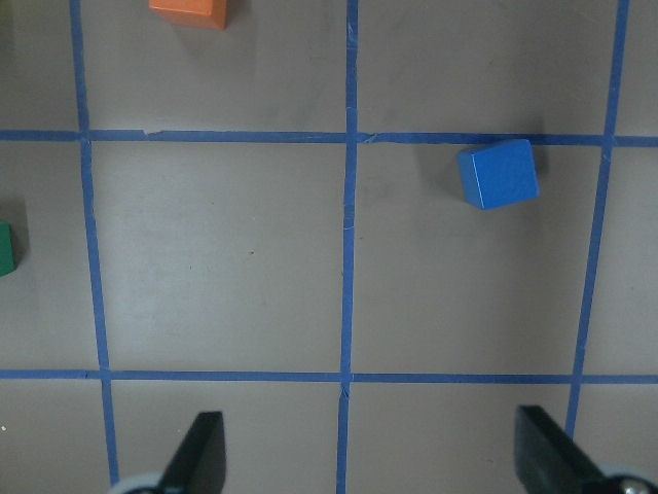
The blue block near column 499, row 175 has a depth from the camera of 16 inches.
